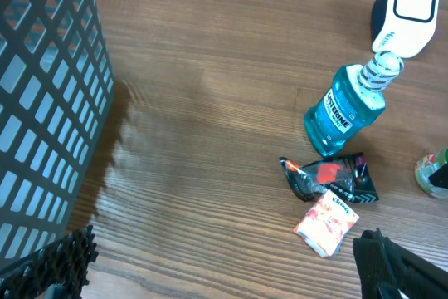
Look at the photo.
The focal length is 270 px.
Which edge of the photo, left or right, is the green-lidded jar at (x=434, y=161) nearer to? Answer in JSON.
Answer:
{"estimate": "right"}
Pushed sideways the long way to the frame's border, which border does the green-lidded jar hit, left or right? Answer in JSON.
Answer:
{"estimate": "left"}
